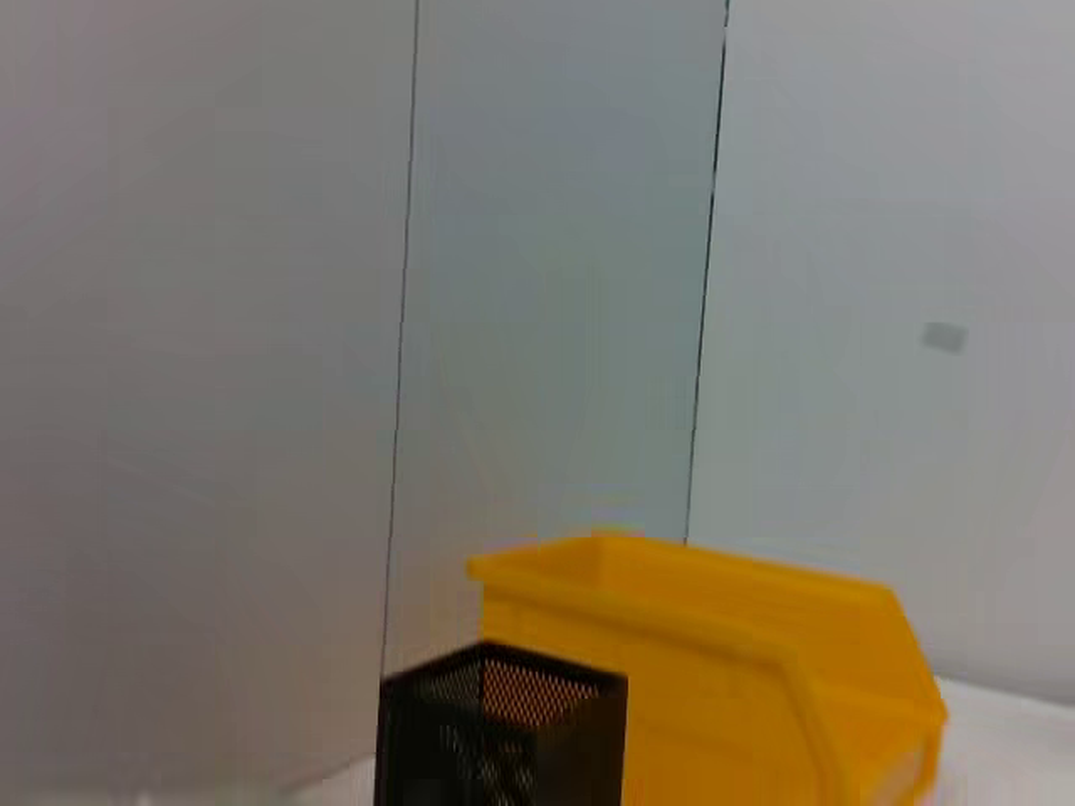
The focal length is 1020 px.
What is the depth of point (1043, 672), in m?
0.77
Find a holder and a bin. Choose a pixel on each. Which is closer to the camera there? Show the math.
Holder: pixel (499, 731), depth ≈ 35.8 cm
Bin: pixel (723, 674), depth ≈ 45.9 cm
Compare the depths: 35.8 < 45.9
Answer: holder
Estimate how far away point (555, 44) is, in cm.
65.8
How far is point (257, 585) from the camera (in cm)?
48.3
